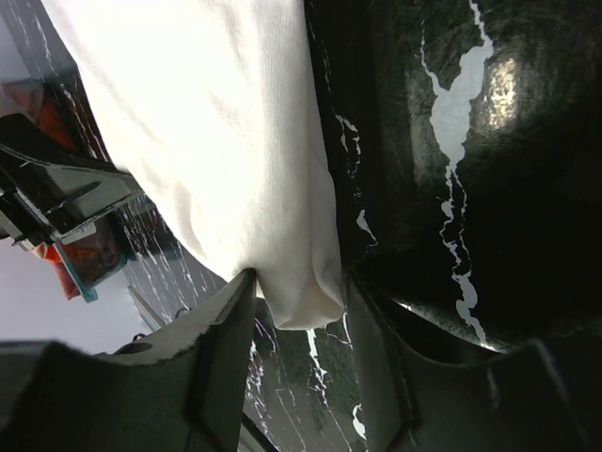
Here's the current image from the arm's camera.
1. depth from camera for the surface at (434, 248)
0.113 m, roughly.
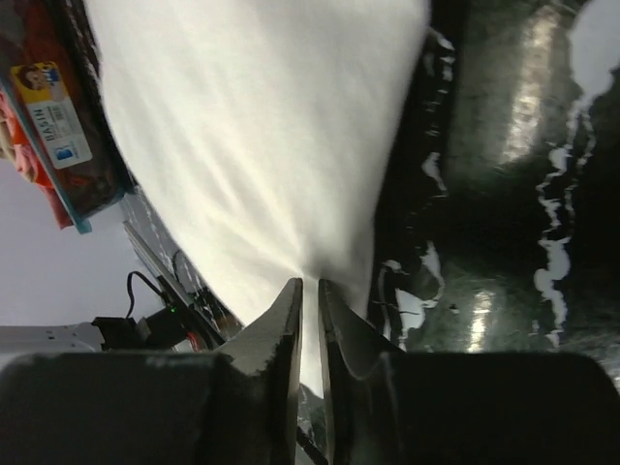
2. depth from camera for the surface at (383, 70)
0.102 m, roughly.
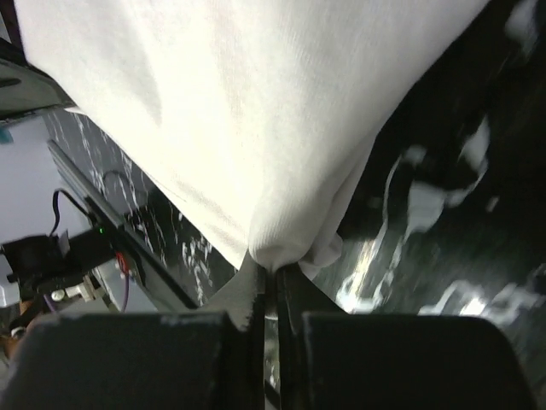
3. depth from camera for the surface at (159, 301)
0.512 m, roughly.
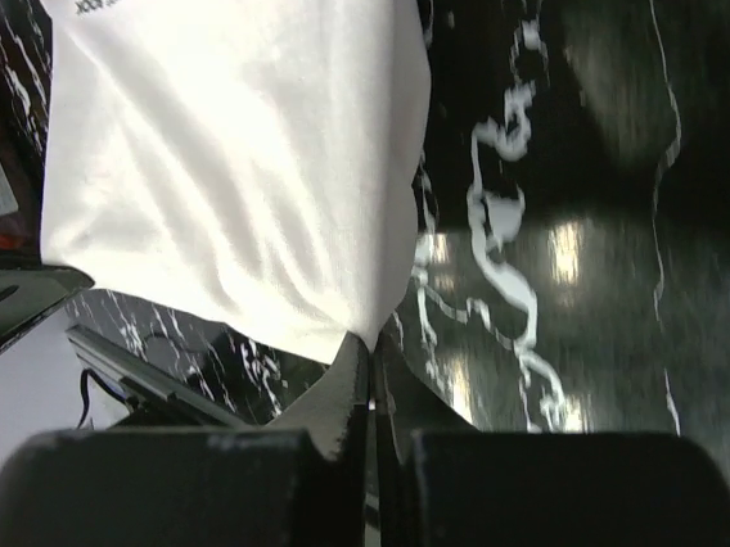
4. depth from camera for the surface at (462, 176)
0.184 m, roughly.
